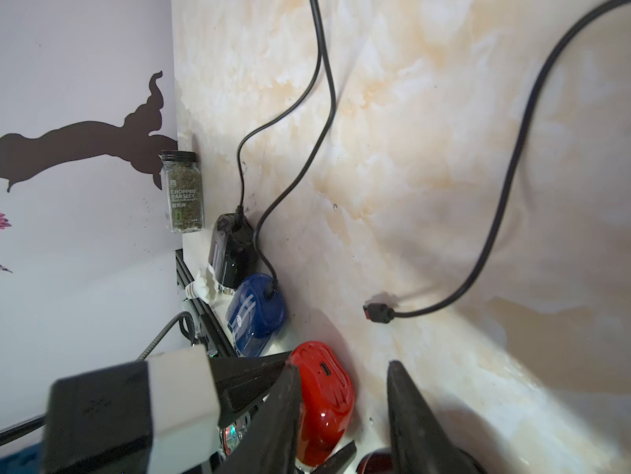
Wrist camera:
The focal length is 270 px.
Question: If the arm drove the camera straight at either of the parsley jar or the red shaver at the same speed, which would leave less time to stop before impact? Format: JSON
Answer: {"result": "the red shaver"}

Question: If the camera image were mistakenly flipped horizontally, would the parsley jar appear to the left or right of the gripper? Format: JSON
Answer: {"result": "right"}

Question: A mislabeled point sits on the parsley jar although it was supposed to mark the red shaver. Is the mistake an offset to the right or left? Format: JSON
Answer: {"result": "left"}

